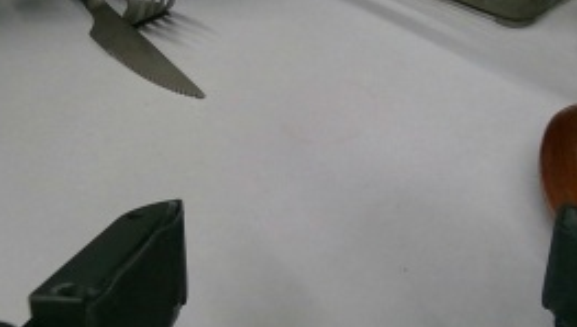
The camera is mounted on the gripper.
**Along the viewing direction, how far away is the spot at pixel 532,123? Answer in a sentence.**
Its depth is about 16.8 cm.

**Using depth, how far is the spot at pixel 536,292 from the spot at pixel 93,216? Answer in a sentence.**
The distance is about 14.7 cm.

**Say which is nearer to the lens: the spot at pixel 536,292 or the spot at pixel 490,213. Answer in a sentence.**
The spot at pixel 536,292 is nearer.

